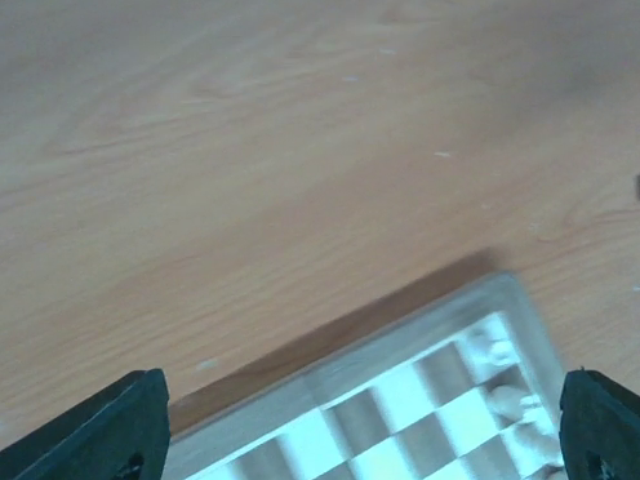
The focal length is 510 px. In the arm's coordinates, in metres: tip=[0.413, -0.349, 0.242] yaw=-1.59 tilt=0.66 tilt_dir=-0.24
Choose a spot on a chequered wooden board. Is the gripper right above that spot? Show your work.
Chequered wooden board: at (408, 449)
Where the gripper would land: (302, 349)
Gap right in the picture ≈ 0.061 m
Gap up in the picture ≈ -0.056 m
Picture right, in the arm's axes = (cos(yaw), sin(yaw)) = (cos(-1.59), sin(-1.59)) = (-0.019, -1.000)
Picture up, in the arm's axes = (-sin(yaw), cos(yaw)) = (1.000, -0.019)
Move = gap right × picture right + gap up × picture up = 0.061 × (-0.019, -1.000) + (-0.056) × (1.000, -0.019) = (-0.057, -0.060) m
New position = tip + move = (0.413, -0.349) + (-0.057, -0.060) = (0.356, -0.409) m
Length of the move = √((-0.057)² + (-0.060)²) = 0.083 m
Lined up (within 0.02 m)? 0.083 ≥ 0.02, so no
